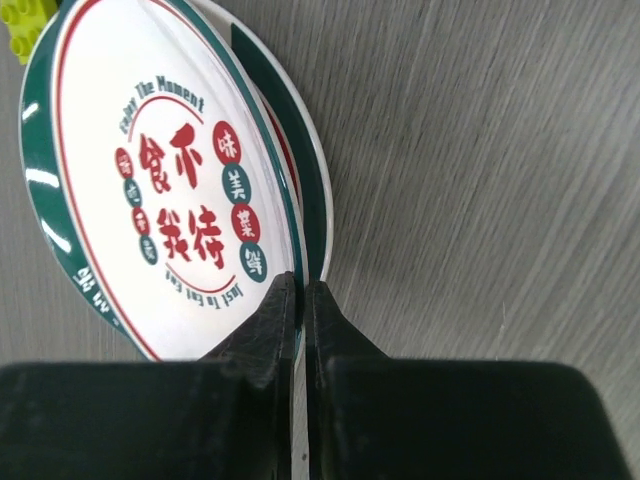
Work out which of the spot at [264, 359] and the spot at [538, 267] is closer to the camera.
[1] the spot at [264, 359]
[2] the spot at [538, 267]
[1]
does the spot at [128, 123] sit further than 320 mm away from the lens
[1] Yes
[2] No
[2]
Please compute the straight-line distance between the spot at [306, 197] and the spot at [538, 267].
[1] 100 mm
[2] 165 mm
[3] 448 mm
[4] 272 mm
[1]
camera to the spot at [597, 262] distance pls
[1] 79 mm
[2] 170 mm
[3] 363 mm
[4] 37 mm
[2]
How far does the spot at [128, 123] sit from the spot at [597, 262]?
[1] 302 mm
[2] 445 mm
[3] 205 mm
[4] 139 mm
[3]
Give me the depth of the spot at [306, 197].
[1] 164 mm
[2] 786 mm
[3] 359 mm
[1]
